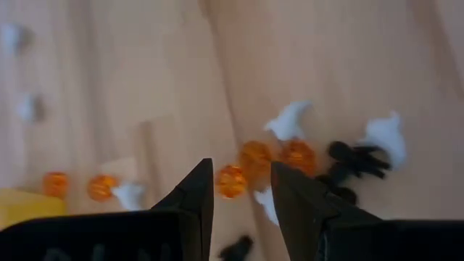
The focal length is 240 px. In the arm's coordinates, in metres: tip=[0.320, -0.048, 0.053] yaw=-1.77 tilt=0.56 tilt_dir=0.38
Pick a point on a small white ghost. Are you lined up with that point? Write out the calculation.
Small white ghost: at (284, 126)
Where the gripper would land: (275, 168)
Gap right in the picture ≈ 0.009 m
Gap up in the picture ≈ 0.027 m
Picture right, in the arm's axes = (cos(yaw), sin(yaw)) = (cos(-1.77), sin(-1.77)) = (-0.198, -0.980)
Picture up, in the arm's axes = (-sin(yaw), cos(yaw)) = (0.980, -0.198)
Move = gap right × picture right + gap up × picture up = 0.009 × (-0.198, -0.980) + 0.027 × (0.980, -0.198) = (0.025, -0.014) m
Target = tip + move = (0.320, -0.048) + (0.025, -0.014) = (0.345, -0.062) m
Length of the move = √(0.025² + (-0.014)²) = 0.029 m
Lined up (within 0.02 m)? 0.029 ≥ 0.02, so no
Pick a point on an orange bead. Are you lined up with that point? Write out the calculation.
Orange bead: at (100, 185)
Where the gripper would land: (275, 168)
Gap right in the picture ≈ -0.146 m
Gap up in the picture ≈ -0.015 m
Picture right, in the arm's axes = (cos(yaw), sin(yaw)) = (cos(-1.77), sin(-1.77)) = (-0.198, -0.980)
Picture up, in the arm's axes = (-sin(yaw), cos(yaw)) = (0.980, -0.198)
Move = gap right × picture right + gap up × picture up = -0.146 × (-0.198, -0.980) + (-0.015) × (0.980, -0.198) = (0.014, 0.146) m
Target = tip + move = (0.320, -0.048) + (0.014, 0.146) = (0.334, 0.098) m
Length of the move = √(0.014² + 0.146²) = 0.147 m
Lined up (within 0.02 m)? 0.147 ≥ 0.02, so no
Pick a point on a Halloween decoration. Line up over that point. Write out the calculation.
Halloween decoration: at (241, 249)
Where the gripper would land: (275, 168)
Gap right in the picture ≈ -0.024 m
Gap up in the picture ≈ -0.055 m
Picture right, in the arm's axes = (cos(yaw), sin(yaw)) = (cos(-1.77), sin(-1.77)) = (-0.198, -0.980)
Picture up, in the arm's axes = (-sin(yaw), cos(yaw)) = (0.980, -0.198)
Move = gap right × picture right + gap up × picture up = -0.024 × (-0.198, -0.980) + (-0.055) × (0.980, -0.198) = (-0.049, 0.034) m
Target = tip + move = (0.320, -0.048) + (-0.049, 0.034) = (0.271, -0.014) m
Length of the move = √((-0.049)² + 0.034²) = 0.060 m
Lined up to begin with (within 0.02 m)? 0.060 ≥ 0.02, so no
